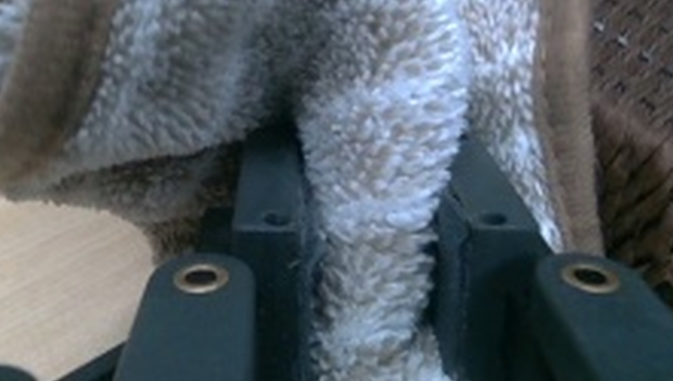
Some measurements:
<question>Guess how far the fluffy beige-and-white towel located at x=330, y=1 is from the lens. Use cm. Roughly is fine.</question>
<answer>About 8 centimetres.</answer>
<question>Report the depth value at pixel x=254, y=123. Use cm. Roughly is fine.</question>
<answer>About 9 centimetres.</answer>
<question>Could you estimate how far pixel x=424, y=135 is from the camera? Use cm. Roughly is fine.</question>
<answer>About 9 centimetres.</answer>
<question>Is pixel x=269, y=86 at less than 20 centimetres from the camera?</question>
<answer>Yes.</answer>
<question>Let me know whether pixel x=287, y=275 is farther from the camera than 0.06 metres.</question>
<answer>Yes.</answer>
